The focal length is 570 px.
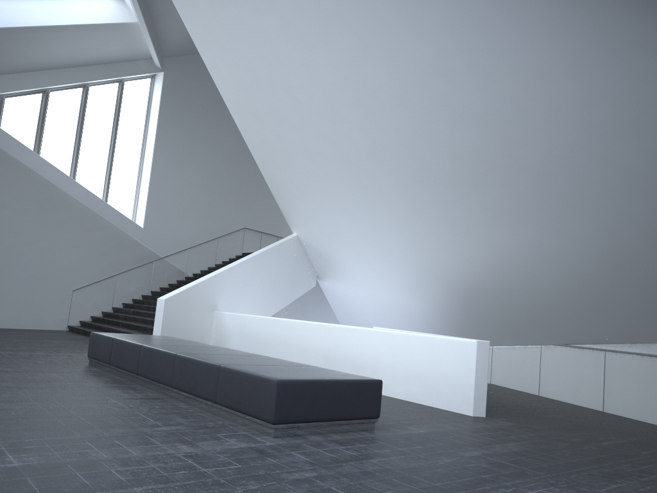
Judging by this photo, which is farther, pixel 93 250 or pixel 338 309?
pixel 338 309

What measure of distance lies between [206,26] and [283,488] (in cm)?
1128

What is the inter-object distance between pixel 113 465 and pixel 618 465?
4876mm

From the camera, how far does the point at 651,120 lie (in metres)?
6.65

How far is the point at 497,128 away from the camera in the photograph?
335 inches

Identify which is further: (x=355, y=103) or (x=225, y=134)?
(x=225, y=134)

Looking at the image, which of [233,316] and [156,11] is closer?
[233,316]

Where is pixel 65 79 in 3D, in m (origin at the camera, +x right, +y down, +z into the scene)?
(-8.26, -5.25, 17.89)

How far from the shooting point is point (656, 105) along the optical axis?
6.48m

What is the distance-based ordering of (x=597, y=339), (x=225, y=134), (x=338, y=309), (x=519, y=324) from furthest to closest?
(x=225, y=134) → (x=338, y=309) → (x=519, y=324) → (x=597, y=339)

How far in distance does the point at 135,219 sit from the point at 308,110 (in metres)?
10.9

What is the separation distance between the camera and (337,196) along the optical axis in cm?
1412

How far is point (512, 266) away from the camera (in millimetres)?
10803

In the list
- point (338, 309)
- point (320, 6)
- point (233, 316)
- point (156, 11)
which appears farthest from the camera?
point (338, 309)

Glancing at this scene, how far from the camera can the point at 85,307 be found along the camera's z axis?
18.5 m

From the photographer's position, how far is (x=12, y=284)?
653 inches

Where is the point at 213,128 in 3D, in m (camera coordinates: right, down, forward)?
(-4.65, -4.78, 23.12)

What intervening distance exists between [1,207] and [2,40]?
14.9 ft

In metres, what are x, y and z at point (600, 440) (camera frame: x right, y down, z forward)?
(3.47, 2.47, 7.25)

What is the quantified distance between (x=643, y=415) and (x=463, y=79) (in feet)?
20.5

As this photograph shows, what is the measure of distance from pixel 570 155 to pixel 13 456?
7336mm

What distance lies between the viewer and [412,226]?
40.8ft

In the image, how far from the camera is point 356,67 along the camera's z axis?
391 inches
